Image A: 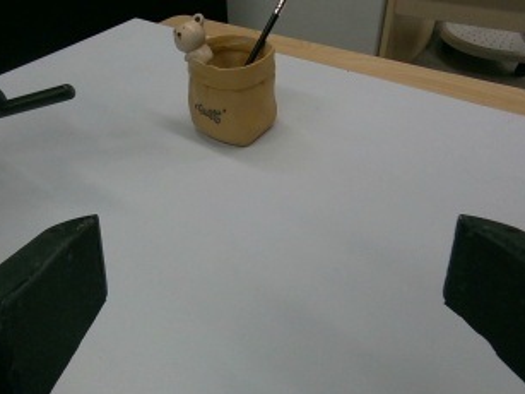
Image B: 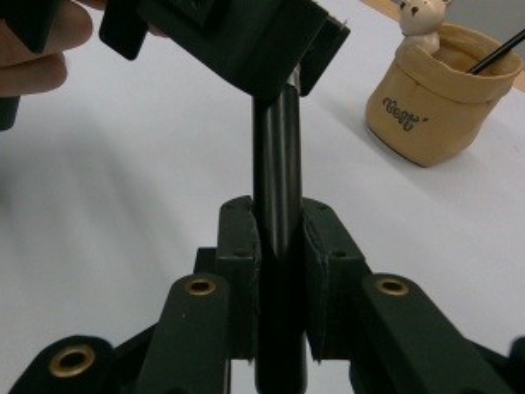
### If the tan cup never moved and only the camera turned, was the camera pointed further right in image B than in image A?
no

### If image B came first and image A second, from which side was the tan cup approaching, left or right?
right

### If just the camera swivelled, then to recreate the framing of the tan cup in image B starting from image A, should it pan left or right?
left

